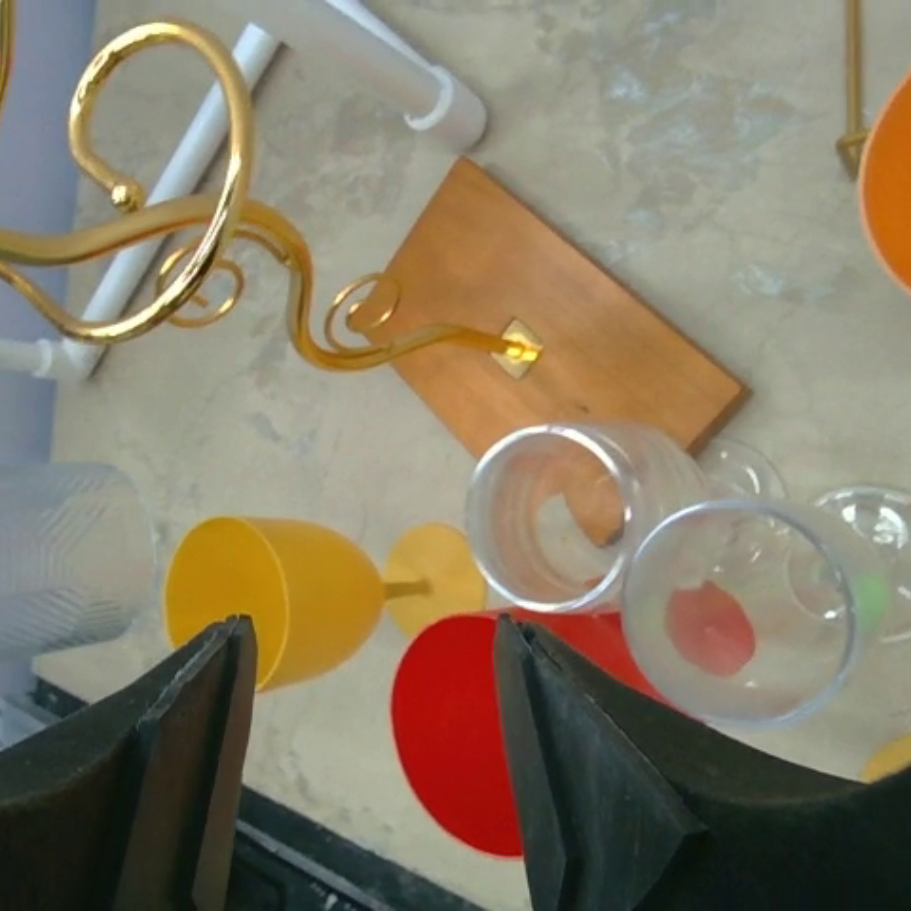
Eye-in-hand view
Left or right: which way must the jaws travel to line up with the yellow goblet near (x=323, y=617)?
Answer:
left
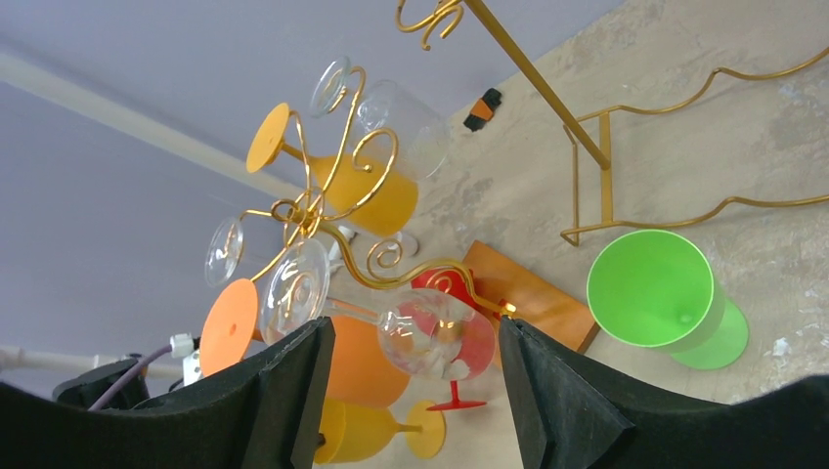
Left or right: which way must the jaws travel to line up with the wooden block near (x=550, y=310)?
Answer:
right
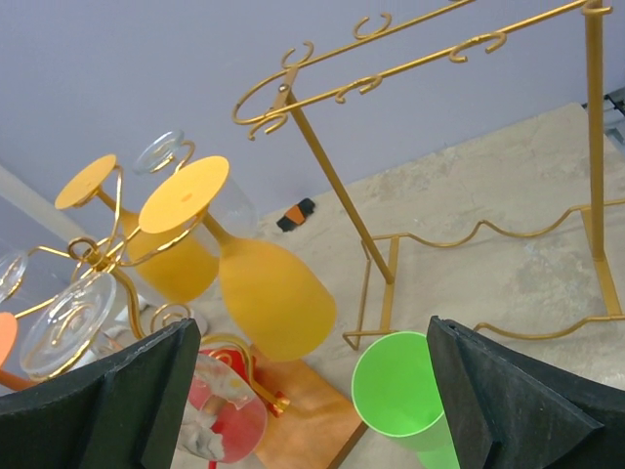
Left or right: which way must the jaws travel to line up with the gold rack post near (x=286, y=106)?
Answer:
left
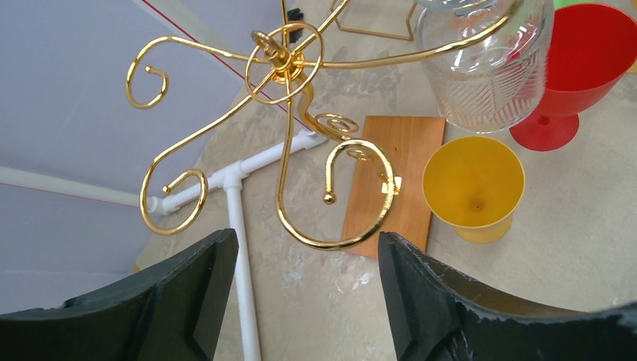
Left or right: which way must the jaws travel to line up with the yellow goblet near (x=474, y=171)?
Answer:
right
